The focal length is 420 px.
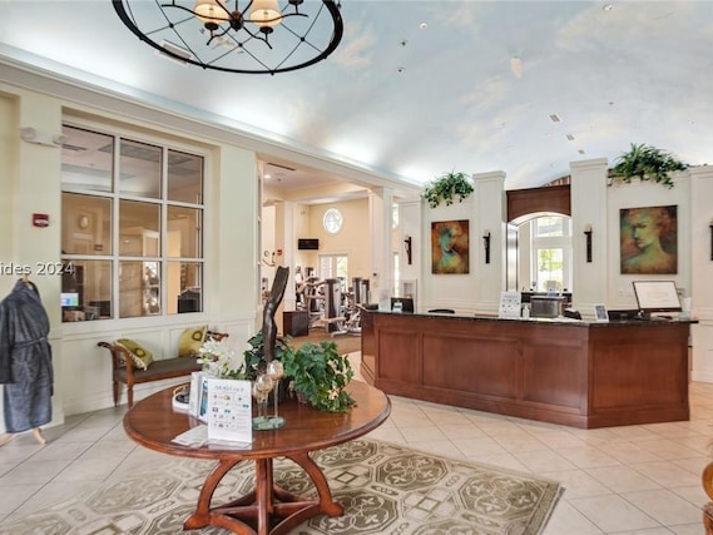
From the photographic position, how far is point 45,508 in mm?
2597

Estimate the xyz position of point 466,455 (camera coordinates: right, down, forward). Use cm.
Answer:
(87, 148, 328)

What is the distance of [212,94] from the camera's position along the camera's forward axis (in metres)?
5.02

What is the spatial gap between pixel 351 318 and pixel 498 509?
838 cm

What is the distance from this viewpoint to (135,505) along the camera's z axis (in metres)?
2.60

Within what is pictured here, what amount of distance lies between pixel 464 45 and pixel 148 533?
5.73m

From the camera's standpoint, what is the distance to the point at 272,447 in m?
1.79

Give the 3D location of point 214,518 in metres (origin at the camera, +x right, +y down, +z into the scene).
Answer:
(-0.77, 1.36, 2.29)

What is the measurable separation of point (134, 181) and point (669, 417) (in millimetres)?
6156

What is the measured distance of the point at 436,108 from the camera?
263 inches

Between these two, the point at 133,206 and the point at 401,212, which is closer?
the point at 133,206

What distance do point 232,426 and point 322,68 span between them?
4601mm

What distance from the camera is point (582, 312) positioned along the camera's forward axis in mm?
6029

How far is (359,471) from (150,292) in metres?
3.39

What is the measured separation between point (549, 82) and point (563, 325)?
4.19m

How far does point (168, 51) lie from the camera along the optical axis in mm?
2678

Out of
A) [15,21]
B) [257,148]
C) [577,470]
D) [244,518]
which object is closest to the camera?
[244,518]

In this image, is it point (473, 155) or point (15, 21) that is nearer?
point (15, 21)

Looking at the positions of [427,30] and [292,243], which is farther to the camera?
[292,243]

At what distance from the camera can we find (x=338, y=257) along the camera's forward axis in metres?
12.8

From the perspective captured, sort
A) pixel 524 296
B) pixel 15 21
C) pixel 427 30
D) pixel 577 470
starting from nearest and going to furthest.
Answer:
pixel 577 470, pixel 15 21, pixel 427 30, pixel 524 296

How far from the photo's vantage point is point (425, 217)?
758 centimetres

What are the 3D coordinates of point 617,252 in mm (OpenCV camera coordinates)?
(3722, -214, 5874)
